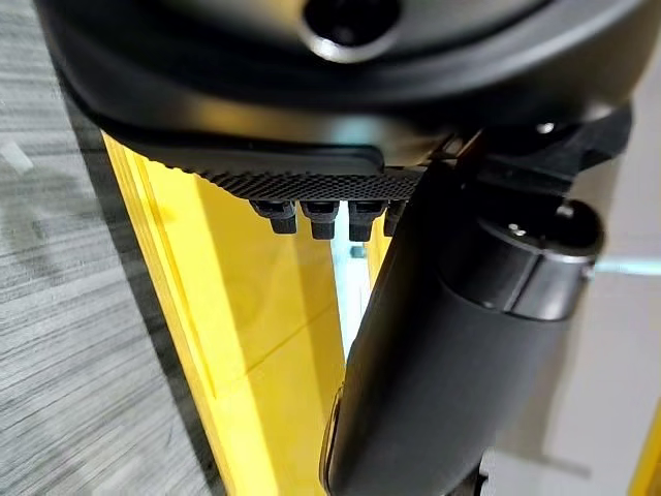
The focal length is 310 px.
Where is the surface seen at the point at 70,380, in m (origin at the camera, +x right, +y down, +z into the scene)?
(-0.478, 0.205, 0.543)

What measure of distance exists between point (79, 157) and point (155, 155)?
0.64m

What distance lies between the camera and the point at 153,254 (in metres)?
0.46

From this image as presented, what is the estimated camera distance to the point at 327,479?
0.298ft

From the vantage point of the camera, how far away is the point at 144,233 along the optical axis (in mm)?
450

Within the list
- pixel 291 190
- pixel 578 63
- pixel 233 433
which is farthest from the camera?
pixel 233 433

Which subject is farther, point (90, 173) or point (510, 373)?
point (90, 173)

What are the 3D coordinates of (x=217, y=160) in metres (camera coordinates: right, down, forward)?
(-0.026, -0.021, 0.064)

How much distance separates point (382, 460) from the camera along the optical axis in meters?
0.07

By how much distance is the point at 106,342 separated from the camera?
58.7 cm

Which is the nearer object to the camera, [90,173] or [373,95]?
[373,95]

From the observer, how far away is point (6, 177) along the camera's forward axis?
45.2 cm

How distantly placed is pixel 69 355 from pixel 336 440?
665mm

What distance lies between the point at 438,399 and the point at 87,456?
780mm

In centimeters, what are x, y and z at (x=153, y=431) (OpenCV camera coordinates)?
(-41.3, 36.3, 67.7)

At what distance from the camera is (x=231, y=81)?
4.6 cm

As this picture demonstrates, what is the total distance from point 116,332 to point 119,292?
75 millimetres

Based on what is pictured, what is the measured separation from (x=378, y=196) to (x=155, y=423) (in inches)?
31.53

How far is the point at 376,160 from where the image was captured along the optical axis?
6.1cm

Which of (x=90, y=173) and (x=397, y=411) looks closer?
(x=397, y=411)

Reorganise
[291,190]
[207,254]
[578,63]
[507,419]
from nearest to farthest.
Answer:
1. [578,63]
2. [507,419]
3. [291,190]
4. [207,254]

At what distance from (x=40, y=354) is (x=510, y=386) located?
70.0cm

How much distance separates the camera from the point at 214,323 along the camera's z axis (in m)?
0.55
